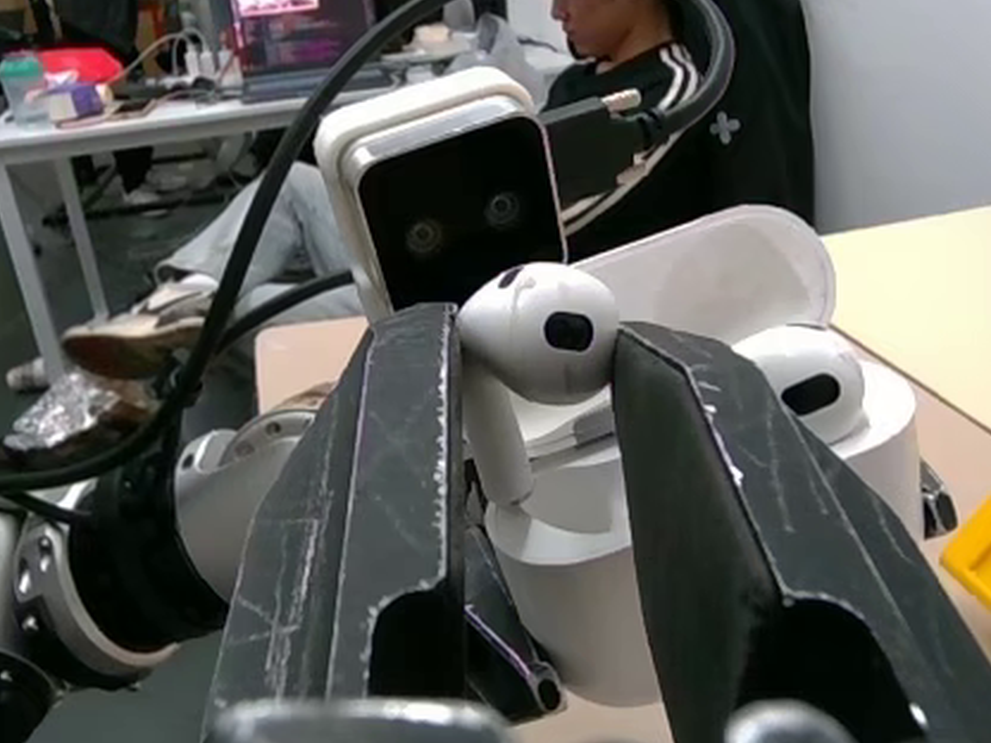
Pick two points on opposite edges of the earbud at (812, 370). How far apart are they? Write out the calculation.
Real size ≈ 1.8 cm
Edges: (771, 329), (862, 420)
Size in the image = sqrt((862 - 771)^2 + (420 - 329)^2) = 129 px
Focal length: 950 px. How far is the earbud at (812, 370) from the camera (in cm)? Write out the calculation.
Depth = focal length * real size / size in the image = 950 * 1.8 / 129 = 13.3 cm
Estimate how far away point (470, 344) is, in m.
0.10
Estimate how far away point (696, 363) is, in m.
0.08
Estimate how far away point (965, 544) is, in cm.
35.7
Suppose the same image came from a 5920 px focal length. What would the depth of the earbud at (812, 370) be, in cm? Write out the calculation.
Depth = focal length * real size / size in the image = 5920 * 1.8 / 129 = 82.6 cm
